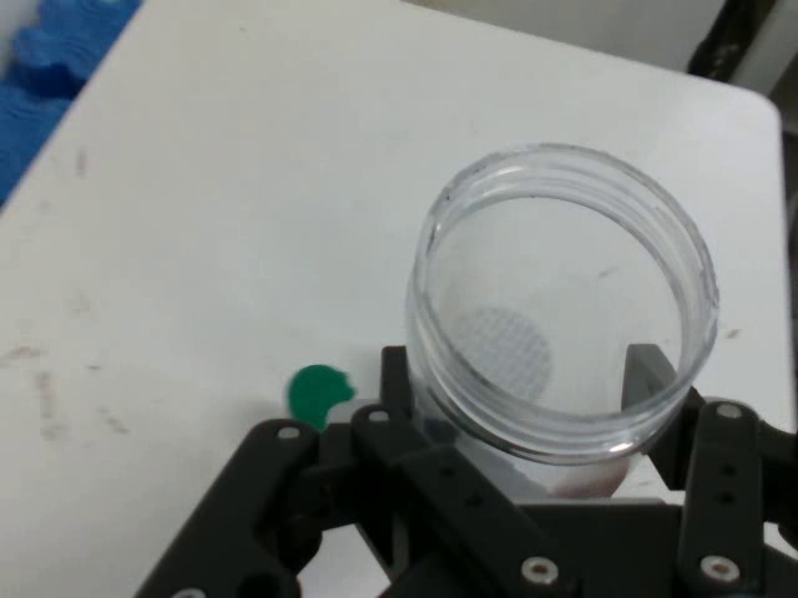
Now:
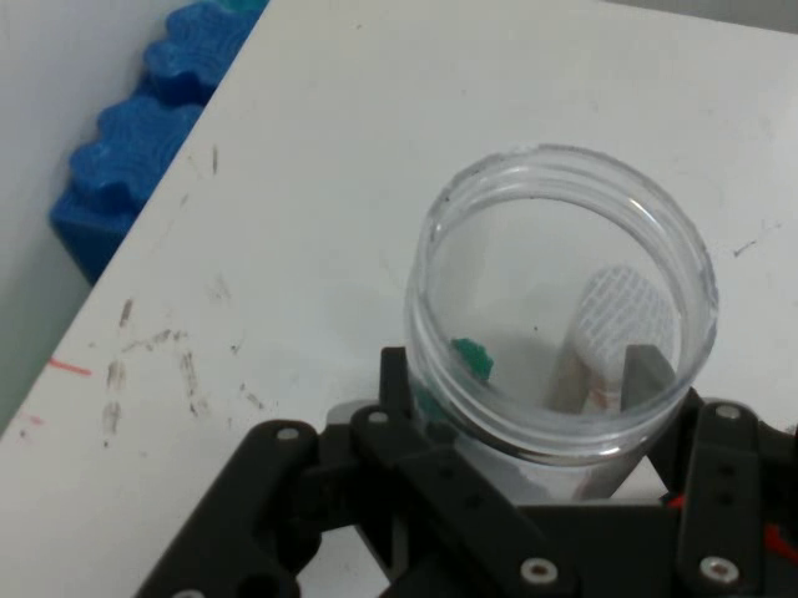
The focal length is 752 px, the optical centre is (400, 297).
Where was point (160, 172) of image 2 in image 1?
[23, 171]
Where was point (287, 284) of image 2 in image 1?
[157, 299]
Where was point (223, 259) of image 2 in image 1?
[88, 271]
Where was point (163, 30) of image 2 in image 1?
[35, 16]
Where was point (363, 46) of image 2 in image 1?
[247, 49]
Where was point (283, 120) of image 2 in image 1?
[159, 122]
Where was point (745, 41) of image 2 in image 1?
[620, 68]
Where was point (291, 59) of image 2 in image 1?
[169, 57]
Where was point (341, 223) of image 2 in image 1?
[217, 236]
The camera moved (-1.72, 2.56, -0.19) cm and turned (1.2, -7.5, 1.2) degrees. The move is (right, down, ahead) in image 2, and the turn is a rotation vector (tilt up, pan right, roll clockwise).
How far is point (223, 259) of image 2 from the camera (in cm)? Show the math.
Same point in image 1: (88, 271)
Lens distortion: small
Without the rotation = (88, 271) rotated by (-1.2, 7.5, -1.2) degrees = (198, 293)
Parallax in y = 293 - 259 = 34 px
Pixels from centre = 293 - 297 = -4 px
Depth = (focal length * move down - pixels from centre * move ahead) / parallax = (752 * 2.56 - (-4) * (-0.19)) / 34 = (1925.12 - 0.76) / 34 = 1924.36 / 34 = 56.6 cm
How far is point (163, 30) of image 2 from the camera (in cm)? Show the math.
Same point in image 1: (35, 16)
Lens distortion: small
Without the rotation = (35, 16) rotated by (-1.2, 7.5, -1.2) degrees = (147, 54)
Parallax in y = 54 - 30 = 24 px
Pixels from centre = 54 - 297 = -243 px
Depth = (focal length * move down - pixels from centre * move ahead) / parallax = (752 * 2.56 - (-243) * (-0.19)) / 24 = (1925.12 - 46.17) / 24 = 1878.95 / 24 = 78.3 cm
